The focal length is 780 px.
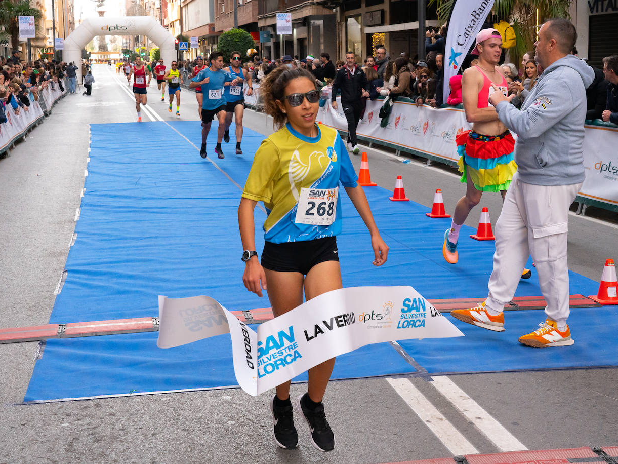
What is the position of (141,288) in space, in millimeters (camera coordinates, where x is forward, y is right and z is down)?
(6543, -1408, 480)

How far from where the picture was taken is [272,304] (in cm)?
370

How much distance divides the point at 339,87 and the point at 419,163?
2.87 meters

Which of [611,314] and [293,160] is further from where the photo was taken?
[611,314]

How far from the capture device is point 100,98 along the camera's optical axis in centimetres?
4297

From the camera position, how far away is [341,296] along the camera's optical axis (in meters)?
3.23

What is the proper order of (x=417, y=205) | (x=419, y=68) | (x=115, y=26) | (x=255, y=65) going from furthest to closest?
(x=115, y=26)
(x=255, y=65)
(x=419, y=68)
(x=417, y=205)

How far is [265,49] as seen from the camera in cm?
5683

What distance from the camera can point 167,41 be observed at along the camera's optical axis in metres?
65.6

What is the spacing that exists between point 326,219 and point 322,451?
1.10 metres

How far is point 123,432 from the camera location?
3.91 m

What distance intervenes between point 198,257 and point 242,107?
27.4 feet

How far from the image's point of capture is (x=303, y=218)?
359 cm

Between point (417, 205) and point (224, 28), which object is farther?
point (224, 28)

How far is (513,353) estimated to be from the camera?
16.5 feet

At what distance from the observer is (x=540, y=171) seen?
494 centimetres

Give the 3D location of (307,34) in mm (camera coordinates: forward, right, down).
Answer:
(42126, -55, -10740)

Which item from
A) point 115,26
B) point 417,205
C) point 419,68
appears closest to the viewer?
point 417,205

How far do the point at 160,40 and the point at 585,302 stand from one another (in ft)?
210

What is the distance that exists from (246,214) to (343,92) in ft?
44.6

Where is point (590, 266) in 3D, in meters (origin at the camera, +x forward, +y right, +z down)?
(7.35, 2.67, 0.33)

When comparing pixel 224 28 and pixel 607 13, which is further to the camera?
pixel 224 28

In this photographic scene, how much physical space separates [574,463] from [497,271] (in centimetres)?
201
